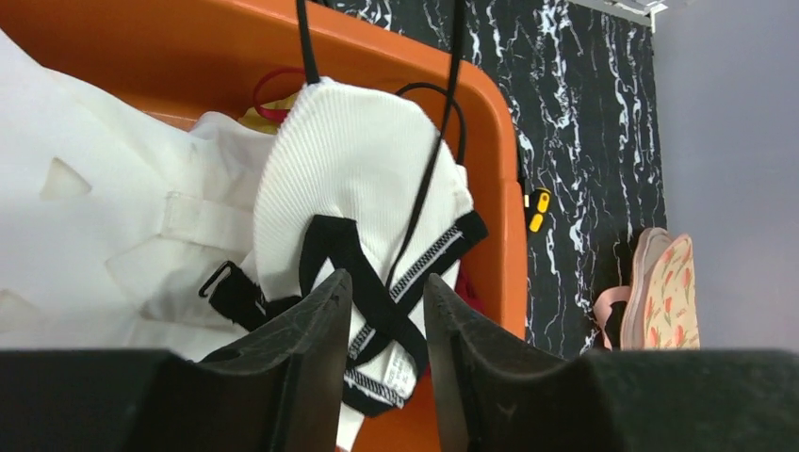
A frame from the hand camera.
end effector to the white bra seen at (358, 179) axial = 0.048m.
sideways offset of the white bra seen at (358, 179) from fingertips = Left 0.012m.
